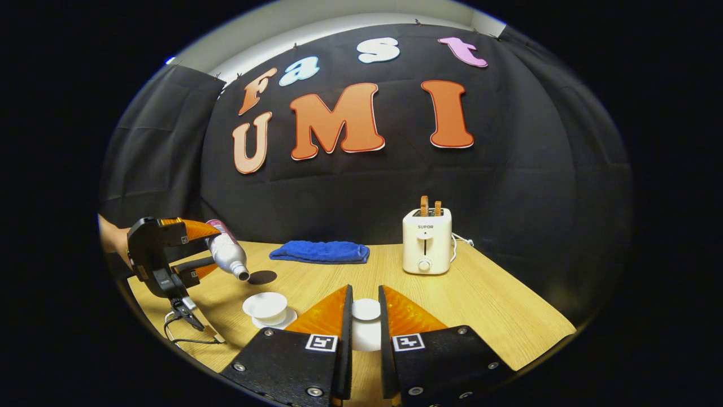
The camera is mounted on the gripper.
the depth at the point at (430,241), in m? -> 0.409 metres
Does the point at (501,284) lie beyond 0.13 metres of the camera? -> yes
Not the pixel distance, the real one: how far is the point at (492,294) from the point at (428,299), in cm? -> 14.9 centimetres
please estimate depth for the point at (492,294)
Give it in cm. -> 27.0 centimetres
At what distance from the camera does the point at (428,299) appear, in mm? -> 320 millimetres
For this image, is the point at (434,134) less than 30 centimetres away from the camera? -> no
